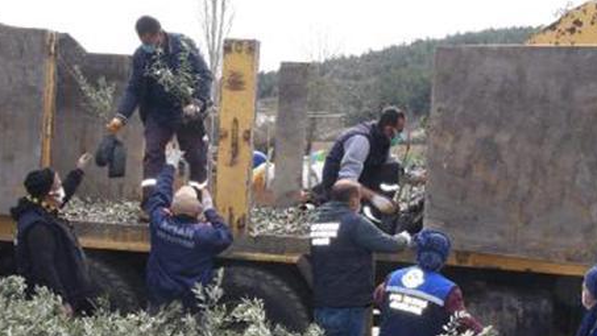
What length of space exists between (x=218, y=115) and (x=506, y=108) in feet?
6.61

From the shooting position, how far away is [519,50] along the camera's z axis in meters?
6.99

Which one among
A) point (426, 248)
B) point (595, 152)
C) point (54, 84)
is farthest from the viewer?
point (54, 84)

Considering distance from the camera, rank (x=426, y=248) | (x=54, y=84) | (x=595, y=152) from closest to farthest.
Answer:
1. (x=426, y=248)
2. (x=595, y=152)
3. (x=54, y=84)

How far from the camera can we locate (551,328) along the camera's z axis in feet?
24.2

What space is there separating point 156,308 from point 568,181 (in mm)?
2661

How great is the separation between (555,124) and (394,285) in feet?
5.90

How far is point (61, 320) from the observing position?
4.35 metres

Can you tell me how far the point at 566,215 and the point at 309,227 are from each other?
6.46ft

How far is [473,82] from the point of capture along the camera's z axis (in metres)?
7.07

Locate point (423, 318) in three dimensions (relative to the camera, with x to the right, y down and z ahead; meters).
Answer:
(0.64, 0.76, 5.65)

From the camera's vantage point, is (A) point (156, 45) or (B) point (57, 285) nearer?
(B) point (57, 285)

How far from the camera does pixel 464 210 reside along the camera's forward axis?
23.3ft

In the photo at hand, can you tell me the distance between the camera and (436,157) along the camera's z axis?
7170 mm

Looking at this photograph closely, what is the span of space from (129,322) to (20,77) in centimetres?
399

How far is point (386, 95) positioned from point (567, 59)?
9261mm

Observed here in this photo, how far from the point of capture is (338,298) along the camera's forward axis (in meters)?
6.73

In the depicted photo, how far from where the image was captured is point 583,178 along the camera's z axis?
688cm

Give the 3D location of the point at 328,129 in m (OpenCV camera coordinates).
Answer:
(0.42, -0.53, 15.38)

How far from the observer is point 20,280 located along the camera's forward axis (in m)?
4.71

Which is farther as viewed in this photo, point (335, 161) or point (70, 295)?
point (335, 161)

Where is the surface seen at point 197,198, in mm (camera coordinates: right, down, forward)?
(-626, 187, 6817)
